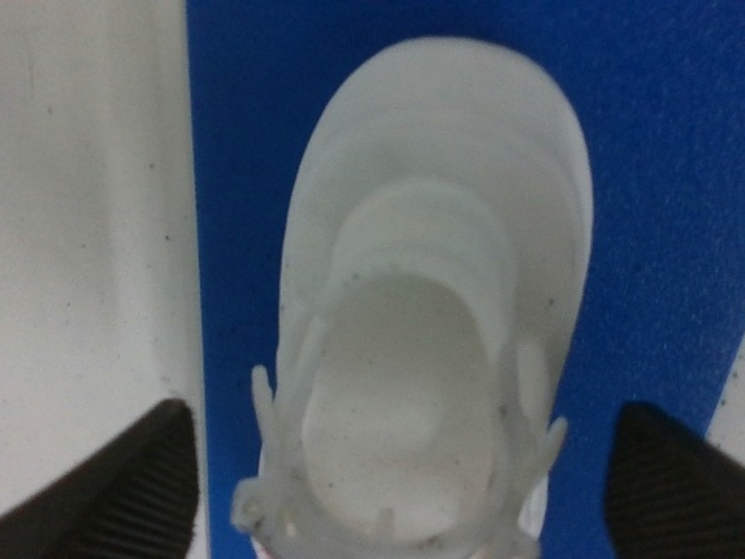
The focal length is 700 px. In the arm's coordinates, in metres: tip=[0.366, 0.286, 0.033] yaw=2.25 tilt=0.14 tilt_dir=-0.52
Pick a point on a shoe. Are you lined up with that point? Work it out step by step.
Shoe: pixel (426, 295)
Spot straight below the gripper: (400, 421)
Gap right in the picture ≈ 0.004 m
Gap up in the picture ≈ 0.027 m
Picture right, in the arm's axes = (cos(yaw), sin(yaw)) = (cos(2.25), sin(2.25)) = (-0.628, 0.778)
Picture up, in the arm's axes = (-sin(yaw), cos(yaw)) = (-0.778, -0.628)
Move = gap right * picture right + gap up * picture up = 0.004 * (-0.628, 0.778) + 0.027 * (-0.778, -0.628) = (-0.024, -0.014) m
Goal = tip + move = (0.366, 0.286) + (-0.024, -0.014) = (0.342, 0.272) m
Distance to move = sqrt((-0.024)^2 + (-0.014)^2) = 0.028 m
Lined up (within 0.02 m)? 0.028 >= 0.02, so no
